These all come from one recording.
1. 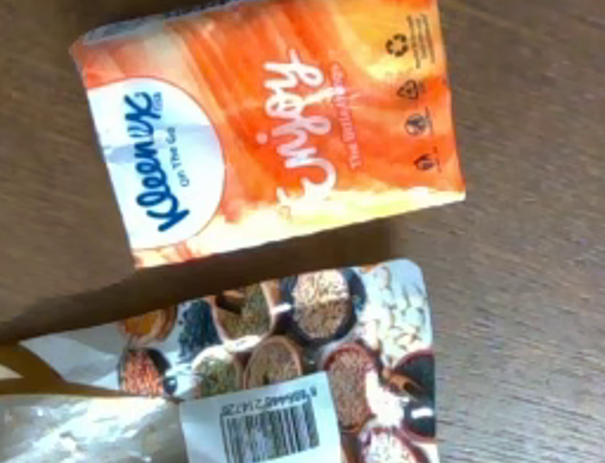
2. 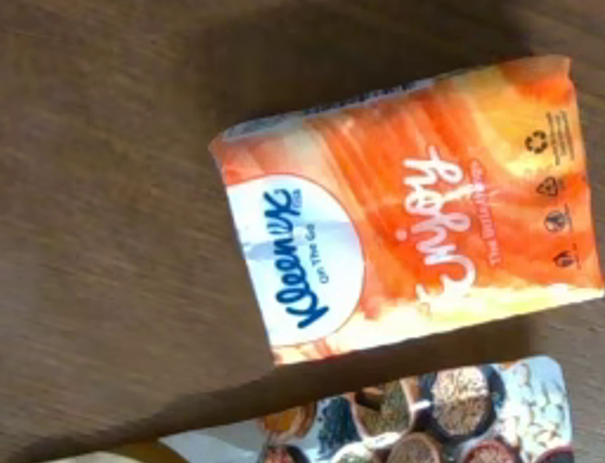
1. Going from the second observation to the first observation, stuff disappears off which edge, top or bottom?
Top
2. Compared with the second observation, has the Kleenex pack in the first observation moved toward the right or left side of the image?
Left
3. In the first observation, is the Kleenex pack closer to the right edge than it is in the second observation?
No
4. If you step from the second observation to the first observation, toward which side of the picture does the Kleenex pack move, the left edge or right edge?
Left edge
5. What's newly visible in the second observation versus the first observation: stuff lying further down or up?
Up
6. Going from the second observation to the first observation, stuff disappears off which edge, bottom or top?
Top
